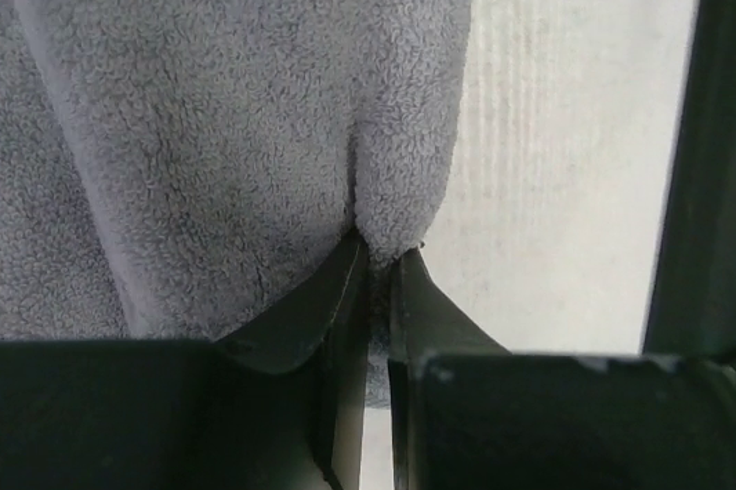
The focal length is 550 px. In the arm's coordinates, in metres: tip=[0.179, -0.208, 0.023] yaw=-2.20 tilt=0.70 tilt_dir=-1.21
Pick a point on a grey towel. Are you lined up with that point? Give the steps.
Grey towel: pixel (250, 58)
Going straight down, the gripper lands at: (362, 229)
Offset right in the picture ~ -0.033 m
Offset up in the picture ~ 0.052 m
Picture right, in the arm's axes = (cos(yaw), sin(yaw)) = (cos(-2.20), sin(-2.20)) = (-0.589, -0.808)
Picture up, in the arm's axes = (-sin(yaw), cos(yaw)) = (0.808, -0.589)
Move = offset right * picture right + offset up * picture up = -0.033 * (-0.589, -0.808) + 0.052 * (0.808, -0.589) = (0.061, -0.004) m
Target = tip + move = (0.179, -0.208) + (0.061, -0.004) = (0.240, -0.212) m
Length of the move = sqrt(0.061**2 + (-0.004)**2) = 0.061 m
Lined up (within 0.02 m)? 0.061 >= 0.02, so no
